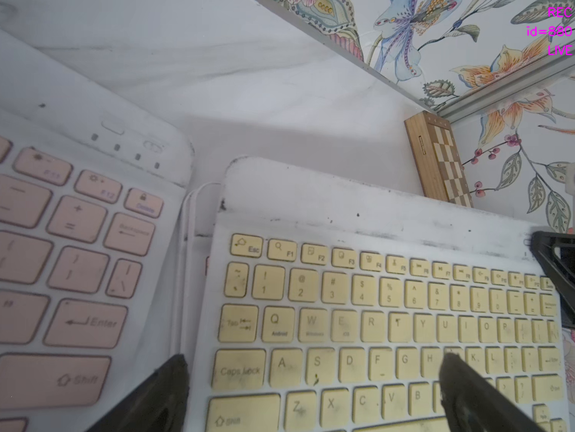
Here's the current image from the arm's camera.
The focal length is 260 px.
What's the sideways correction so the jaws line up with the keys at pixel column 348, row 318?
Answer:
Right by 1.5 centimeters.
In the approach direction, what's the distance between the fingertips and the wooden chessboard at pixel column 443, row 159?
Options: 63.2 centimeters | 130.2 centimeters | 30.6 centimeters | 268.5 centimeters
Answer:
30.6 centimeters
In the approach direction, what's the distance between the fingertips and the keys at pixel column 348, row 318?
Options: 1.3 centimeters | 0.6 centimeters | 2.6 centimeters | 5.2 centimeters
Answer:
2.6 centimeters
